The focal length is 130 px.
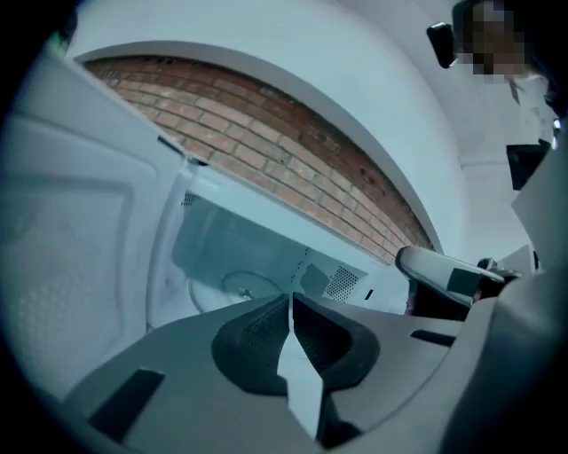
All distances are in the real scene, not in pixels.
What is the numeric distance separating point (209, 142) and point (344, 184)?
55.4 centimetres

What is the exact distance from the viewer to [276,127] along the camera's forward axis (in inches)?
16.92

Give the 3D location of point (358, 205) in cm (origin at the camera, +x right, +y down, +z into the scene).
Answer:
(32.5, -9.8, 57.8)

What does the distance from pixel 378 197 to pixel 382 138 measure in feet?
0.976

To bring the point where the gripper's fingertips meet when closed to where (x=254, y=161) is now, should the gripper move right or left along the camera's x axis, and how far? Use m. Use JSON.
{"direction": "left", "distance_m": 0.124}

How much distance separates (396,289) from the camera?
8.16 inches

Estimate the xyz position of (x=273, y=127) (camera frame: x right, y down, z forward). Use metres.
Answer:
(-0.052, -0.366, 0.427)

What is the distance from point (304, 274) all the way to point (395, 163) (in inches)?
23.21

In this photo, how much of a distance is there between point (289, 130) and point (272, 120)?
7.8cm

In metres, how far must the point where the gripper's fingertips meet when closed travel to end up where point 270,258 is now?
0.299

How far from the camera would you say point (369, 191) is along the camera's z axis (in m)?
0.589

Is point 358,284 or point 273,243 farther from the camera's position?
point 273,243

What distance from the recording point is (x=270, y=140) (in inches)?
17.01

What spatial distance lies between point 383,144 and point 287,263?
1.935 ft

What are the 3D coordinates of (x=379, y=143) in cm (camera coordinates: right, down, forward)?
(35.7, -32.6, 41.5)

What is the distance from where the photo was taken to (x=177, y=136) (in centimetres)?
34.5

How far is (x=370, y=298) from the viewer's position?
20.5 centimetres

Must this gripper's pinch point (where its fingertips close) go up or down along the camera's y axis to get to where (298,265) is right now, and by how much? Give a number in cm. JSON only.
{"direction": "down", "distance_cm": 7.3}

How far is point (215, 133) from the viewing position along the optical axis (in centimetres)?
38.0

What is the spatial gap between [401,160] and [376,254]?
50.3cm

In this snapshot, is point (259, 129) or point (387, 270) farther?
point (259, 129)

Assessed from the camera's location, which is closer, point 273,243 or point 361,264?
point 361,264

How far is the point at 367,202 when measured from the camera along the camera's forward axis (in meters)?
0.595

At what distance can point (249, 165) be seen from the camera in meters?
0.428

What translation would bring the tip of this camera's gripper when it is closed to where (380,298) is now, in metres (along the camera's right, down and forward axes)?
(0.164, 0.082, 0.094)
